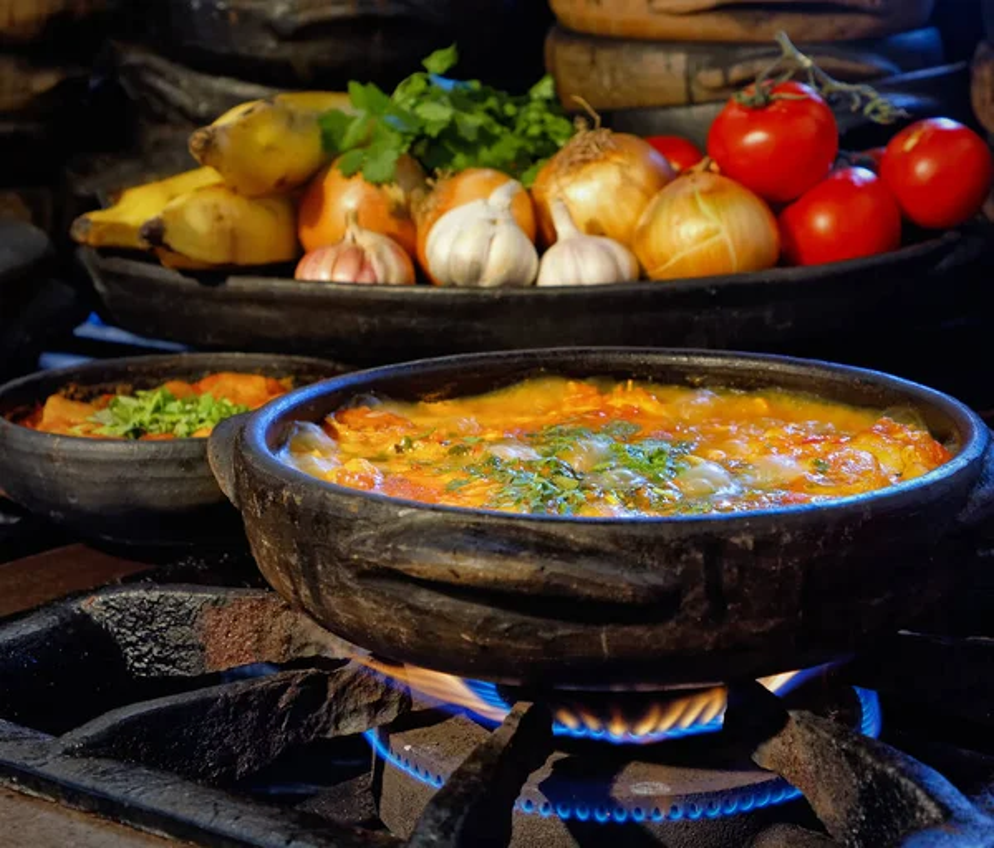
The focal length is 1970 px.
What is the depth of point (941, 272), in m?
1.016
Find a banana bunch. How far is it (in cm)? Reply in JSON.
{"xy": [226, 191], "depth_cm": 107.8}
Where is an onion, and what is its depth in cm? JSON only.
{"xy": [706, 229], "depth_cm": 101.7}
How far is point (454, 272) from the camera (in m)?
1.023
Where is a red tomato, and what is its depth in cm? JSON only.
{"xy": [776, 143], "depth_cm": 104.8}
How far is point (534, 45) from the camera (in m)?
1.325
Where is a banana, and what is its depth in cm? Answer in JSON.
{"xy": [267, 141], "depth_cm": 107.7}
